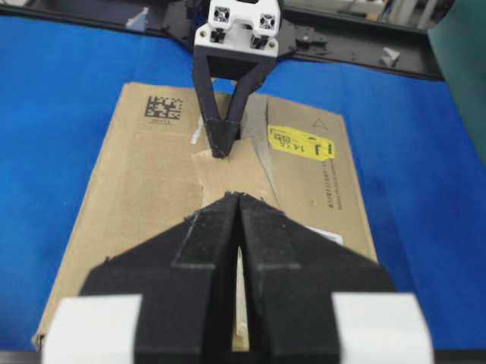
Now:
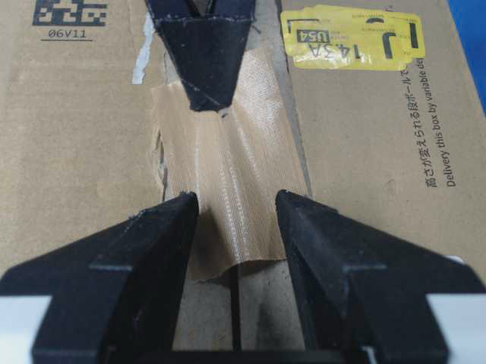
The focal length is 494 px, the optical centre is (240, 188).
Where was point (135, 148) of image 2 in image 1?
[191, 168]
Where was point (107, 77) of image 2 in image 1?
[179, 139]
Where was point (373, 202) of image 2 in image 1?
[302, 207]
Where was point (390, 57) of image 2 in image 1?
[318, 154]
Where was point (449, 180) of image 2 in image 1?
[340, 207]
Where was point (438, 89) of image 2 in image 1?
[339, 171]
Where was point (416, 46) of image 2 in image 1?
[330, 153]
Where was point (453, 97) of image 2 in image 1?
[347, 175]
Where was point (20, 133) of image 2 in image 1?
[135, 155]
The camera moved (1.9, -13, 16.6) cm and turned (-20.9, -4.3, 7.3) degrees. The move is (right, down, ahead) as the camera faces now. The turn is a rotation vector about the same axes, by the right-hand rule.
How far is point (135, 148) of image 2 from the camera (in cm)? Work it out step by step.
Match in image 1: (191, 168)
Lens distortion: small
With the camera's turn undone = (191, 168) rotated by (20.9, 4.3, -7.3) degrees = (211, -18)
Parallax in y = -18 - 148 = -166 px
Pixels from centre = -18 - 188 = -206 px
Depth = (focal length * move down - pixels from centre * move ahead) / parallax = (494 * (-13) - (-206) * 16.6) / (-166) = (-6422 - (-3419.6)) / (-166) = -3002.4 / (-166) = 18.1 cm
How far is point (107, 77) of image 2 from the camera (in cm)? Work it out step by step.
Match in image 1: (179, 139)
Lens distortion: small
With the camera's turn undone = (179, 139) rotated by (20.9, 4.3, -7.3) degrees = (193, -50)
Parallax in y = -50 - 77 = -127 px
Pixels from centre = -50 - 188 = -238 px
Depth = (focal length * move down - pixels from centre * move ahead) / parallax = (494 * (-13) - (-238) * 16.6) / (-127) = (-6422 - (-3950.8)) / (-127) = -2471.2 / (-127) = 19.5 cm
